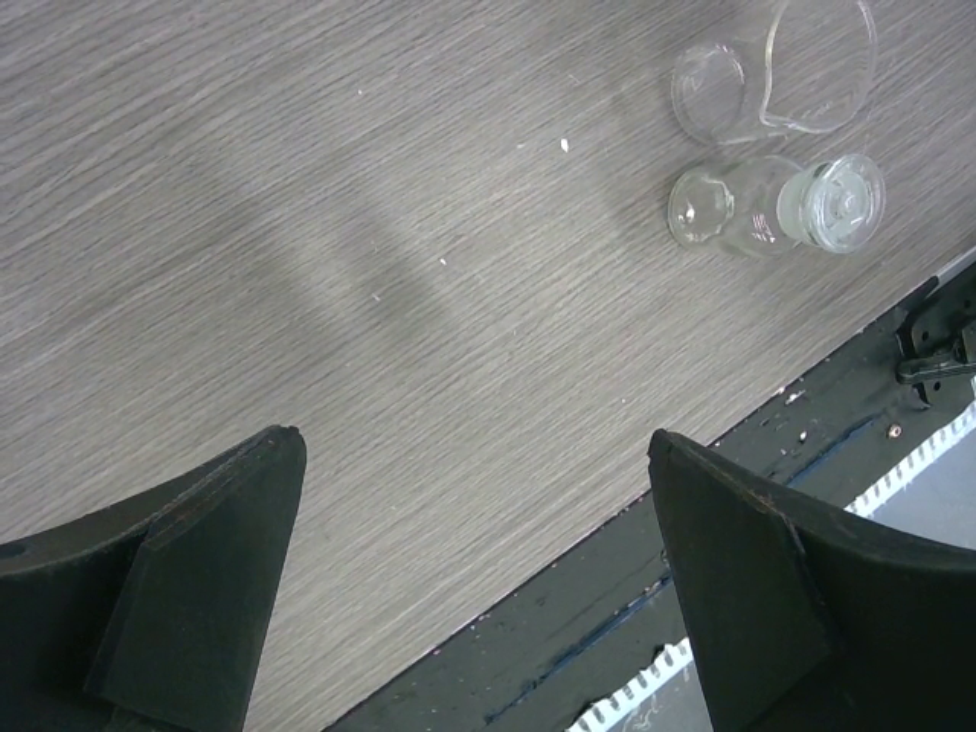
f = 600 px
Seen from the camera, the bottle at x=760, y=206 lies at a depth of 258 mm.
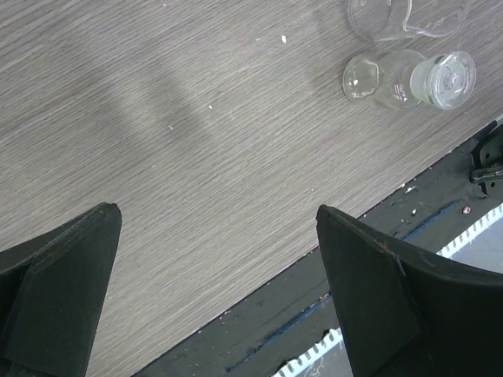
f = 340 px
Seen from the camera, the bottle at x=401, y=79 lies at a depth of 245 mm.
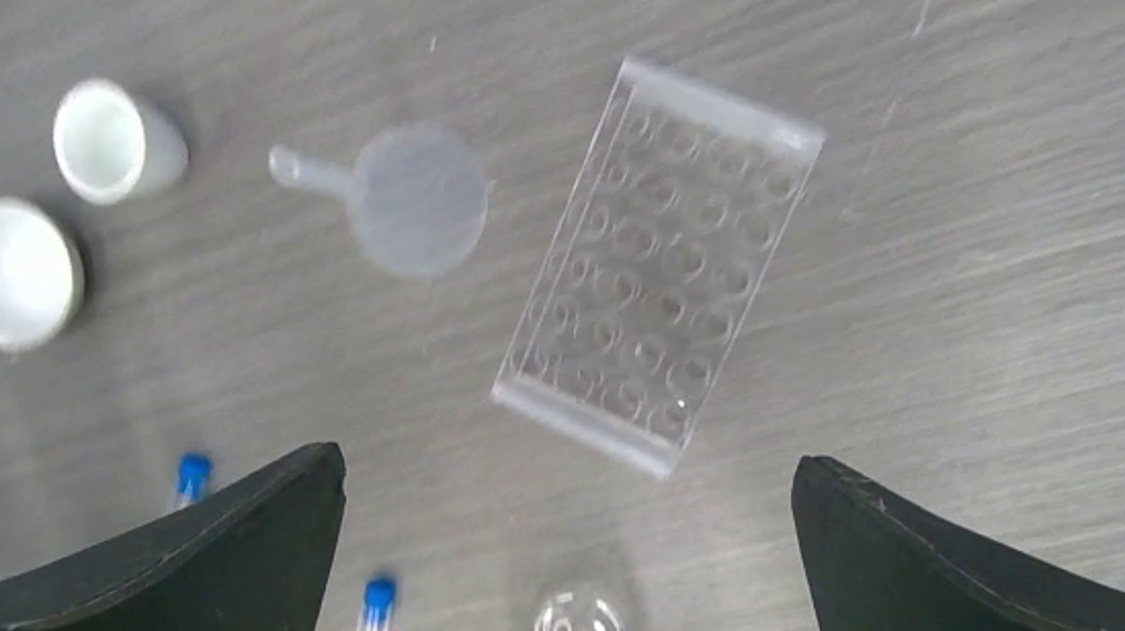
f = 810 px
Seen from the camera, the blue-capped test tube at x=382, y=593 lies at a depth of 352 mm.
